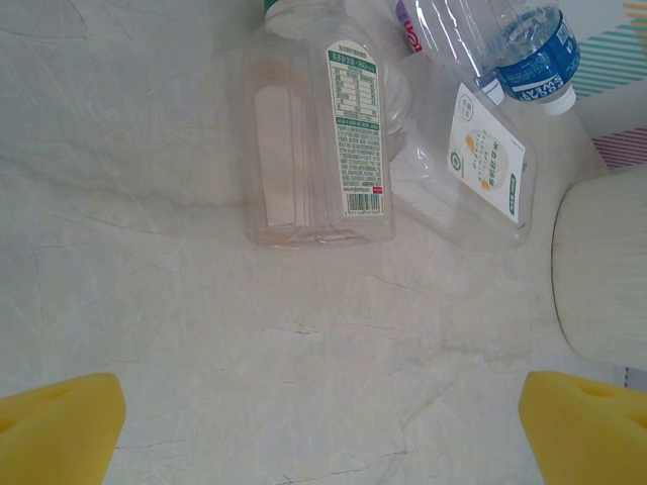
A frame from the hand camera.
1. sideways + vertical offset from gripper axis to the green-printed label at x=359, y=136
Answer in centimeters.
1.8 right, then 3.8 up
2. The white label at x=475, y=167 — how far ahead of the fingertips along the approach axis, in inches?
6.9
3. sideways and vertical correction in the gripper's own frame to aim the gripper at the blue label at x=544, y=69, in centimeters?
18.7 right, then 6.0 up
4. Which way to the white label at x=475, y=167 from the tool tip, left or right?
right
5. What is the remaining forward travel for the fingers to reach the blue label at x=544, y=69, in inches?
11.3
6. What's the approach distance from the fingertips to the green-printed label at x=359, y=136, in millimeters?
108
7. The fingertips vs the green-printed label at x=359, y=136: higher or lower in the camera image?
lower
